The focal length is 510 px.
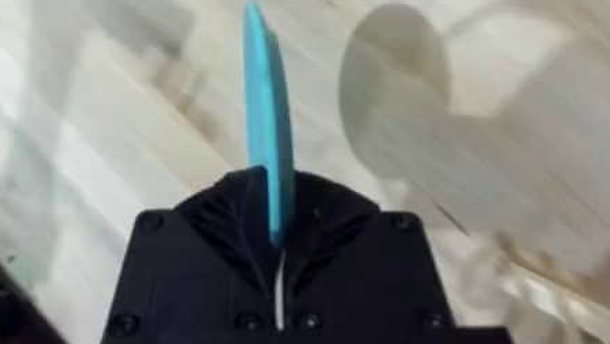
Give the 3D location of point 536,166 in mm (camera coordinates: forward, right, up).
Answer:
(329, 145, 4)

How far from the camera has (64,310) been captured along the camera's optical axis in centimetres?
51.6

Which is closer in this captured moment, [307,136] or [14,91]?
[307,136]

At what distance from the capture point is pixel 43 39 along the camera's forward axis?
0.449 metres

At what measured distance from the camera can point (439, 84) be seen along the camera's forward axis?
33.7 cm

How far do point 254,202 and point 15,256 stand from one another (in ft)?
1.566

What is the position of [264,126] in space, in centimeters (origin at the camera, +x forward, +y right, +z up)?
(16.9, -1.4, 1.5)

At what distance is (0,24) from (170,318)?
0.472 metres

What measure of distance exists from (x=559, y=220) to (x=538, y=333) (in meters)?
0.080

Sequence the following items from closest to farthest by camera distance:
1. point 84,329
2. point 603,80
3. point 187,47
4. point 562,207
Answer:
point 603,80 < point 562,207 < point 187,47 < point 84,329

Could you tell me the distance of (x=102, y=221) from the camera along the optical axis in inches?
18.54

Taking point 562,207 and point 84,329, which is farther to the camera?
point 84,329

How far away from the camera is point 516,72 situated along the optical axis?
0.319m

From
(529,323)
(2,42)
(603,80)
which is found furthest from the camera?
(2,42)

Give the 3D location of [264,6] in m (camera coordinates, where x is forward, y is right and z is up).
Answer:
(0.366, -0.030, 0.123)

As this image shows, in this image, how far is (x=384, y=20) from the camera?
0.339 metres

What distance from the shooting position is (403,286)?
0.127m

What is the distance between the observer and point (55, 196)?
1.596 ft

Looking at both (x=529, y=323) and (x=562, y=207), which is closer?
(x=562, y=207)

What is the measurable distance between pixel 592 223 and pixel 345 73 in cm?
18.3

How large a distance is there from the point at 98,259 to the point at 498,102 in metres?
0.381

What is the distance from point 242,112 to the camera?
1.285ft

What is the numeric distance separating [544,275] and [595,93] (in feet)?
0.395
